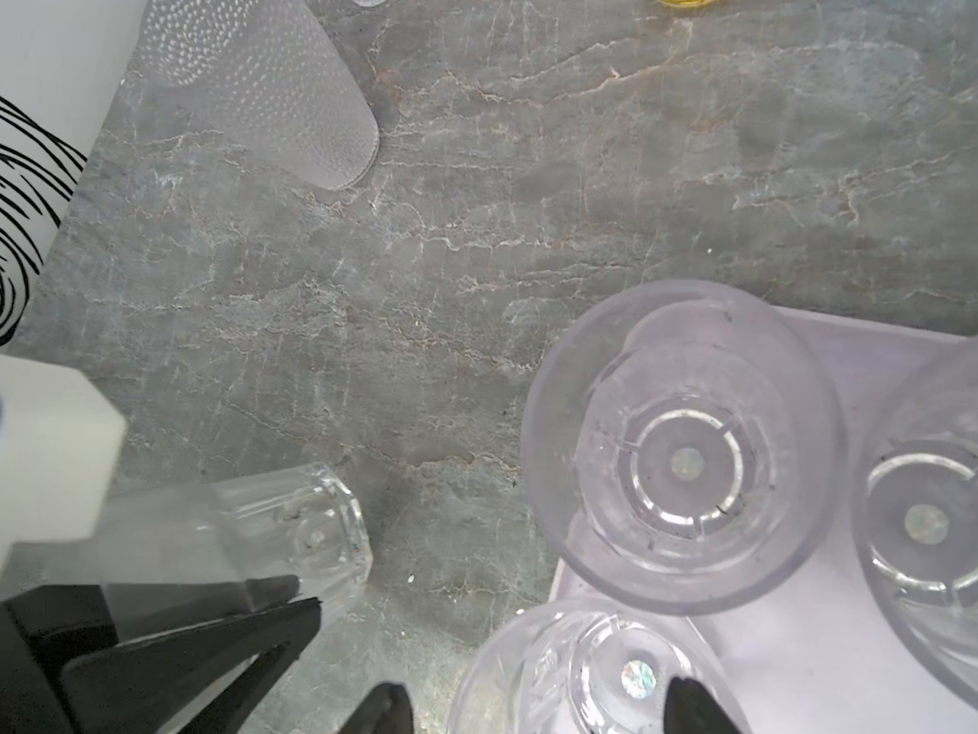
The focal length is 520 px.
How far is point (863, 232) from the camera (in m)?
0.21
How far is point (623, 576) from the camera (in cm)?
14.1
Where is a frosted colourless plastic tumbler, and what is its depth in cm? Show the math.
Location: (238, 54)
Opposite edges: (223, 132), (308, 9)
Apparent size = √((308 − 223)² + (132 − 9)²) = 150 px
Actual size ≈ 6.8 cm
Depth = focal length × actual size / apparent size = 520 × 6.8 / 150 = 23.6 cm
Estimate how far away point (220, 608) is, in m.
0.17
